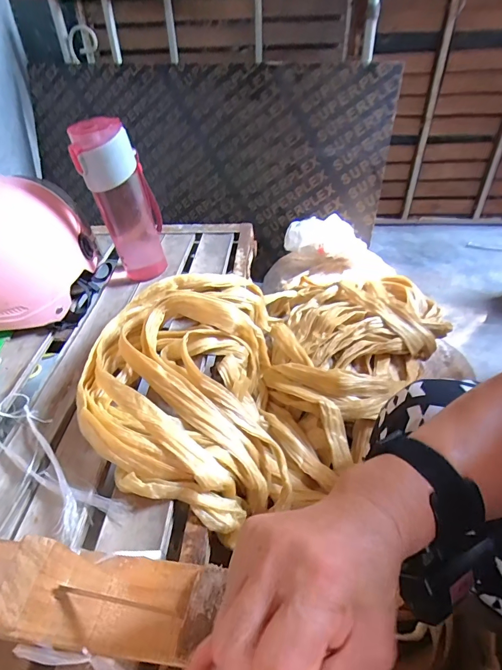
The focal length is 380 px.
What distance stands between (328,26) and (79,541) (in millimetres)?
1886

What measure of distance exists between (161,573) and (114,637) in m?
0.05

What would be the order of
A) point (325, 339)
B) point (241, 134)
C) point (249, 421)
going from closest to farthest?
point (249, 421) < point (325, 339) < point (241, 134)

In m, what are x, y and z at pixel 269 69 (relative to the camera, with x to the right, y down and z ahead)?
(0.053, -0.761, 1.085)

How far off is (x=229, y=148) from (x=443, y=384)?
1.08 meters

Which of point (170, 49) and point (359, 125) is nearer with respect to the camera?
point (359, 125)

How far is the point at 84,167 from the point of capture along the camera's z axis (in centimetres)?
48.7

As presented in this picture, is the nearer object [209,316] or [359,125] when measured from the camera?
[209,316]

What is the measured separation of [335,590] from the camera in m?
0.16

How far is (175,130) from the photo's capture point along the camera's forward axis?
120.3 cm

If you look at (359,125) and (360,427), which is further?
(359,125)

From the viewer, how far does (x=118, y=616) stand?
26.6 cm

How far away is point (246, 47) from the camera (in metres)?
1.28

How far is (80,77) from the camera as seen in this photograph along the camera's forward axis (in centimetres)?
125.5

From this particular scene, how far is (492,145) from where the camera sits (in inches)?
67.00

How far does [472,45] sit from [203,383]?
74.33 inches

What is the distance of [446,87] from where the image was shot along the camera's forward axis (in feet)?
5.10

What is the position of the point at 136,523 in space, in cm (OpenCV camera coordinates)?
(-10.1, 16.6, 33.3)

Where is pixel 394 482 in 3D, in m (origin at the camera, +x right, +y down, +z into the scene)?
(0.089, 0.091, 0.233)

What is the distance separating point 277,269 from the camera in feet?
3.57

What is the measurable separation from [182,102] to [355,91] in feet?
1.70

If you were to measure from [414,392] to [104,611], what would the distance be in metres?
0.31

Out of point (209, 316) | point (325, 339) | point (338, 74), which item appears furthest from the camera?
point (338, 74)
